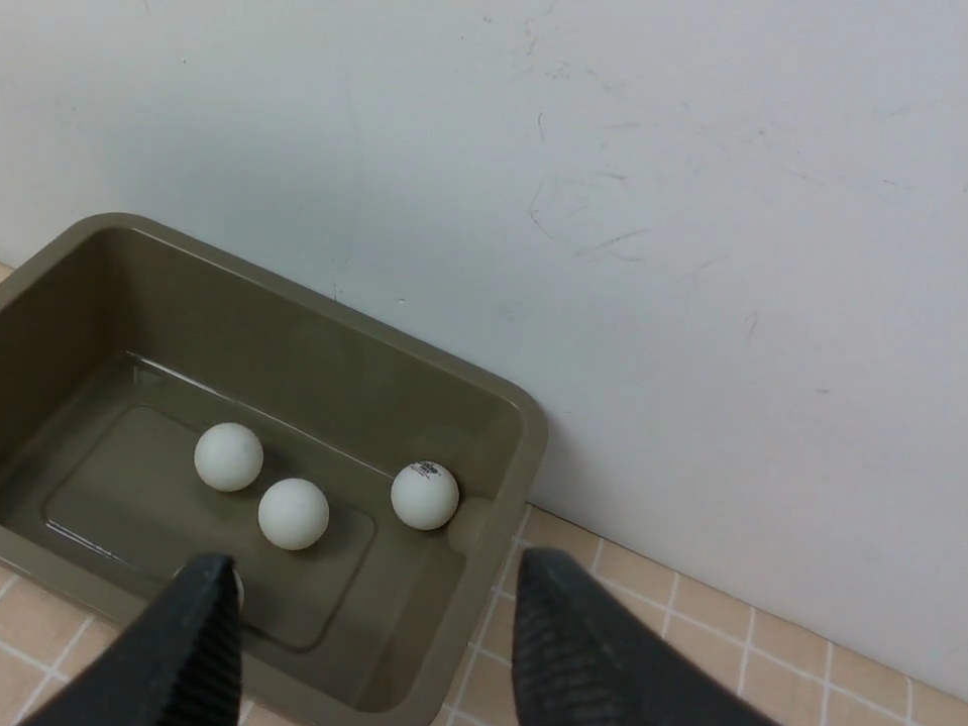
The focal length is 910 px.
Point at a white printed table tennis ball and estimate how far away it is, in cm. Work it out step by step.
Position in the image: (295, 506)
Edge pixels: (258, 514), (328, 514)
Span in pixels = 328 − 258 = 70 px
True span ≈ 3.9 cm
Depth = focal length × true span / span in pixels = 910 × 3.9 / 70 = 50.7 cm
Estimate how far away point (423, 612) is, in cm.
47.4
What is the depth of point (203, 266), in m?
0.54
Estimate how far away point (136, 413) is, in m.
0.57
